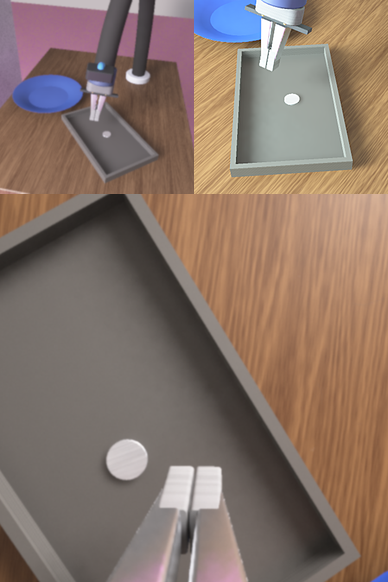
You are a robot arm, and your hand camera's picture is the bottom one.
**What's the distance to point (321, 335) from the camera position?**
roughly 20.9 centimeters

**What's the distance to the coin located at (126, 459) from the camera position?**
roughly 20.0 centimeters

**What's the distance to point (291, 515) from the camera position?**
roughly 20.7 centimeters

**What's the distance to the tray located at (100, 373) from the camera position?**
roughly 20.1 centimeters

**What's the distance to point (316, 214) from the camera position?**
roughly 20.7 centimeters

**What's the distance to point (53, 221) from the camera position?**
roughly 18.4 centimeters

